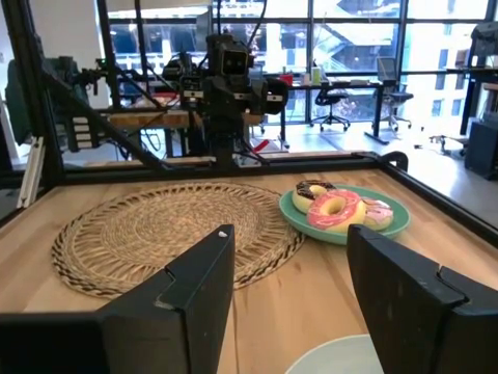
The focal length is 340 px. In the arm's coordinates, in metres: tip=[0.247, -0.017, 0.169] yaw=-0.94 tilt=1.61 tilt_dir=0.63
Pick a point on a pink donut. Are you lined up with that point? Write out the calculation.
Pink donut: at (337, 211)
Going straight down, the gripper lands: below the picture
Offset right in the picture: about 0.086 m
Offset up in the picture: about 0.363 m
Picture right, in the arm's axes = (cos(yaw), sin(yaw)) = (cos(-0.94), sin(-0.94)) = (0.590, -0.808)
Picture up, in the arm's axes = (-sin(yaw), cos(yaw)) = (0.808, 0.590)
Move = offset right * picture right + offset up * picture up = 0.086 * (0.590, -0.808) + 0.363 * (0.808, 0.590) = (0.344, 0.145) m
New position = tip + move = (0.247, -0.017) + (0.344, 0.145) = (0.591, 0.128) m
Distance to move = sqrt(0.344^2 + 0.145^2) = 0.373 m
Lined up (within 0.02 m)? 0.373 >= 0.02, so no
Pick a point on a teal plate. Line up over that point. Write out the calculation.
Teal plate: at (296, 218)
Going straight down, the gripper lands: below the picture
Offset right in the picture: about 0.026 m
Offset up in the picture: about 0.378 m
Picture right, in the arm's axes = (cos(yaw), sin(yaw)) = (cos(-0.94), sin(-0.94)) = (0.590, -0.808)
Picture up, in the arm's axes = (-sin(yaw), cos(yaw)) = (0.808, 0.590)
Move = offset right * picture right + offset up * picture up = 0.026 * (0.590, -0.808) + 0.378 * (0.808, 0.590) = (0.321, 0.202) m
New position = tip + move = (0.247, -0.017) + (0.321, 0.202) = (0.568, 0.185) m
Distance to move = sqrt(0.321^2 + 0.202^2) = 0.379 m
Lined up before moving (within 0.02 m)? 0.379 >= 0.02, so no
